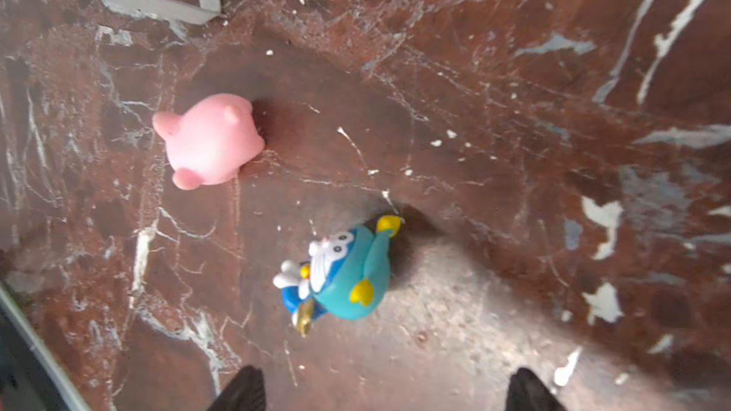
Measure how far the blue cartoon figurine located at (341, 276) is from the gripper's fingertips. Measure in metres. roughly 0.040 metres
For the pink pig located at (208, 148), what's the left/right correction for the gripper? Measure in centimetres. Estimate: 6.7 centimetres to the left.
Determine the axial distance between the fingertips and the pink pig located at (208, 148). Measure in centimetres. Roughly 8.8 centimetres.
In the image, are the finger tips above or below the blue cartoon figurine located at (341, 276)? In the image, the finger tips are below the blue cartoon figurine located at (341, 276).
